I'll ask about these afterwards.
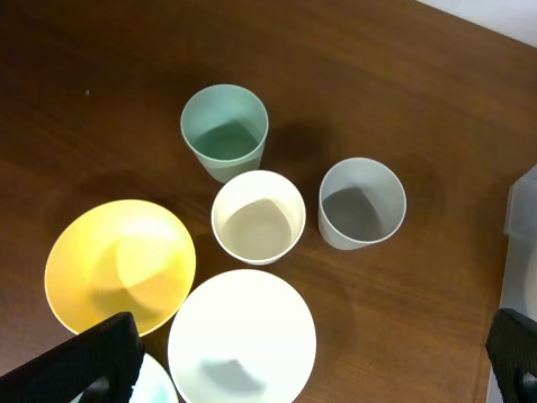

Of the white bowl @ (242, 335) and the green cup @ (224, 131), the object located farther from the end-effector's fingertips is the green cup.
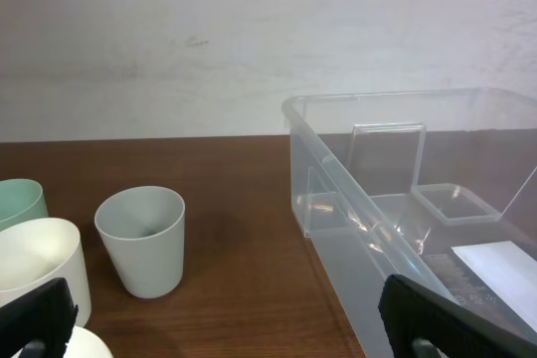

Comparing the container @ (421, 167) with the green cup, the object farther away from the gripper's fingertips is the container.
